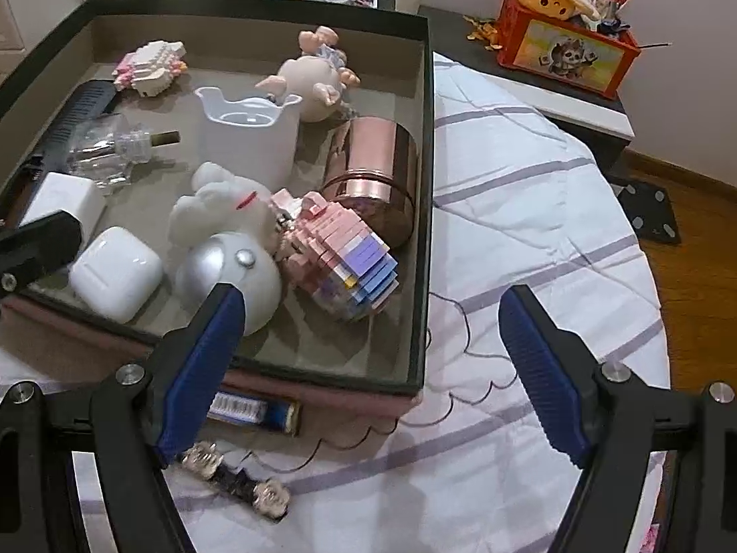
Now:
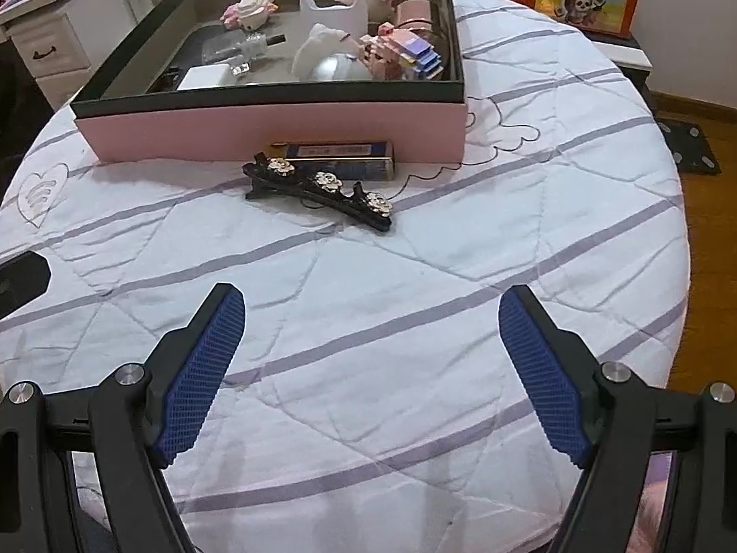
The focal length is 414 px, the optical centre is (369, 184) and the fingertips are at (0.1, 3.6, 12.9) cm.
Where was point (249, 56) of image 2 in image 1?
[127, 159]
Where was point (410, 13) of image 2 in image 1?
[362, 158]
